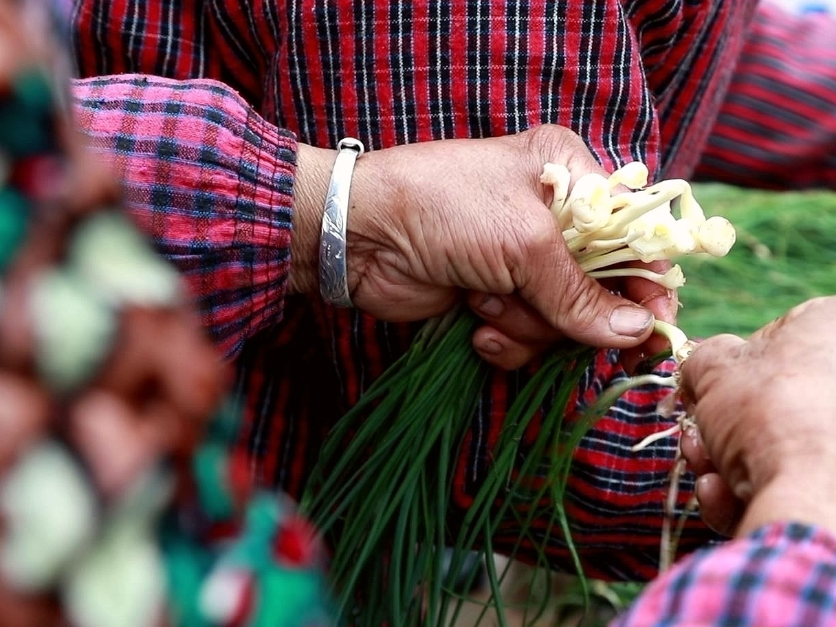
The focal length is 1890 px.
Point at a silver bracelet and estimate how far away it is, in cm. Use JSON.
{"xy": [337, 226], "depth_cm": 72.3}
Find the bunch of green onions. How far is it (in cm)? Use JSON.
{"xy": [438, 416], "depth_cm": 76.1}
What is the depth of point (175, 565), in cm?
43.9
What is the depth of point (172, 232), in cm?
69.9
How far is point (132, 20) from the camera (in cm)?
77.5
